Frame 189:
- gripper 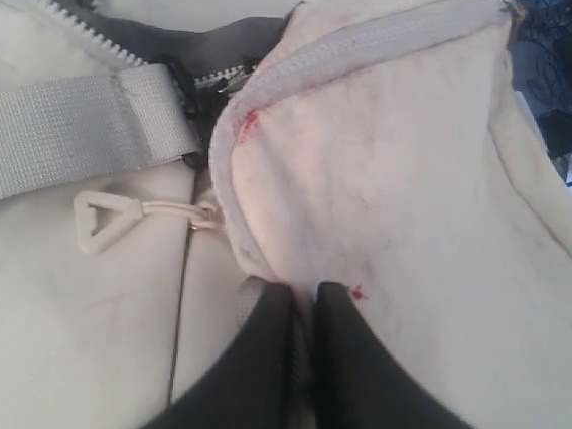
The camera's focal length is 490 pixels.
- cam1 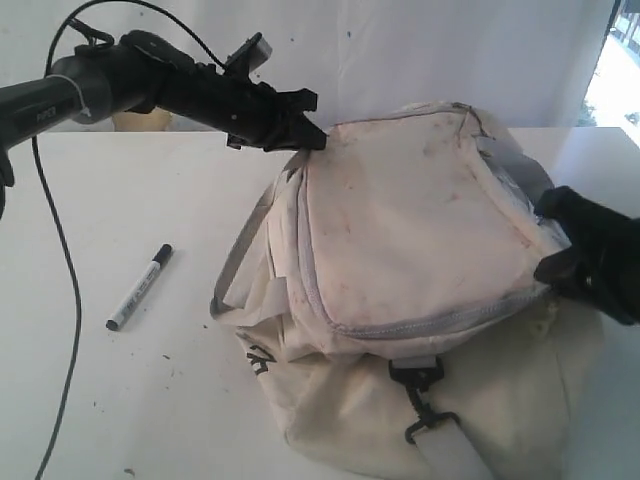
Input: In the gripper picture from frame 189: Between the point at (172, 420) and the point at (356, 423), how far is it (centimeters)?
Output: 2.4 centimeters
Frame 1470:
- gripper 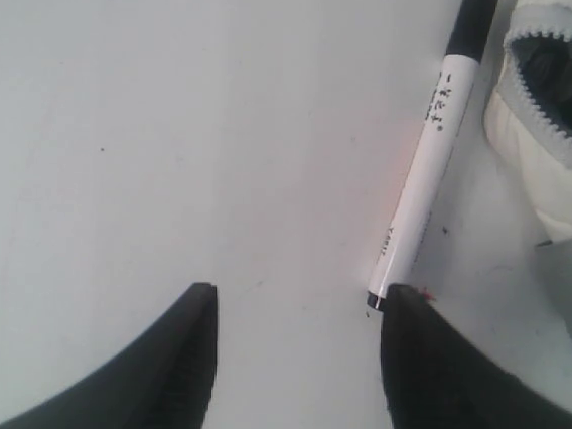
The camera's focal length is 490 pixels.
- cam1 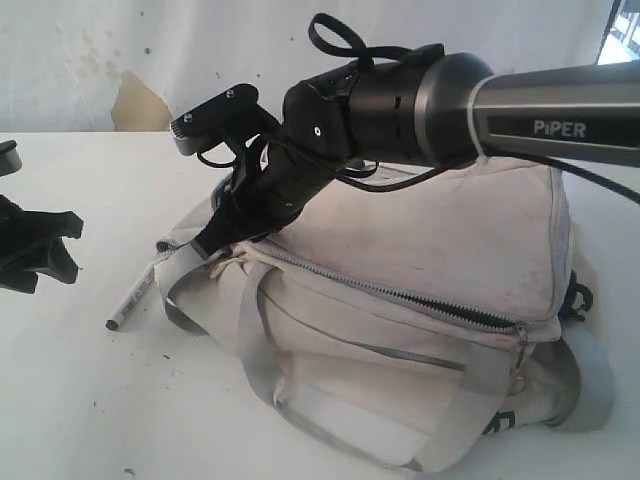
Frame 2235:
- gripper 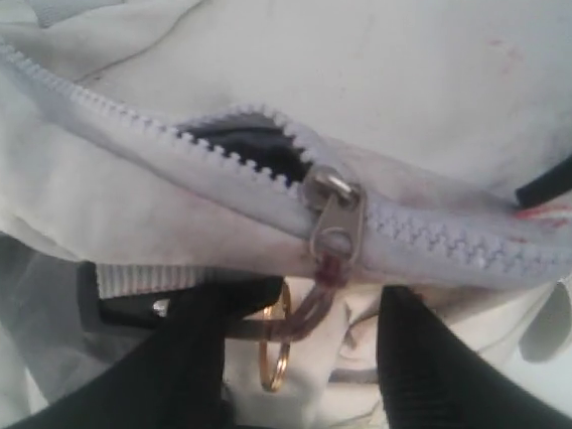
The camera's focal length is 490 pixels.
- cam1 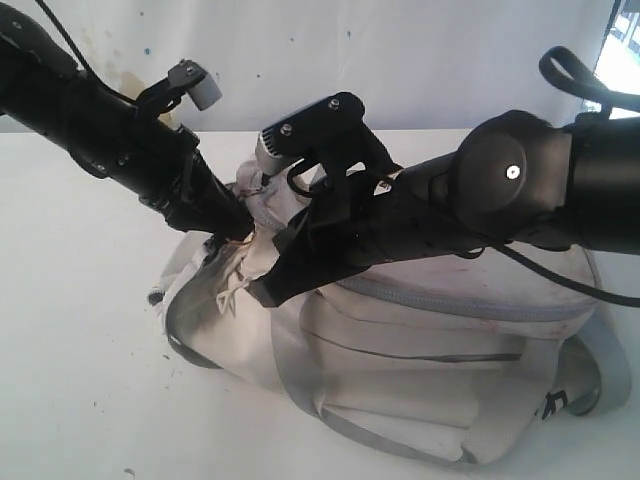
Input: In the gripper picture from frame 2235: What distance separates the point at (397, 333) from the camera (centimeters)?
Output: 10.0 centimeters
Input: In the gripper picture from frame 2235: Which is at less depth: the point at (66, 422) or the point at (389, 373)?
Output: the point at (66, 422)
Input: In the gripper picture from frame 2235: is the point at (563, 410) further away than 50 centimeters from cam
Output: nope
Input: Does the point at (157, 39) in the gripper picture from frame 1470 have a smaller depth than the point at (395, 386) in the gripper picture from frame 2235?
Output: nope
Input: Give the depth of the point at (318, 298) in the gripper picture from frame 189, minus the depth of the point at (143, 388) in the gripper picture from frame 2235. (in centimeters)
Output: 3.4 centimeters
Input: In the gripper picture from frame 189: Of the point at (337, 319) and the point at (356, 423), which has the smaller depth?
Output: the point at (356, 423)
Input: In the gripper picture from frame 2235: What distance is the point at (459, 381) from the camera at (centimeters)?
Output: 7.9 centimeters
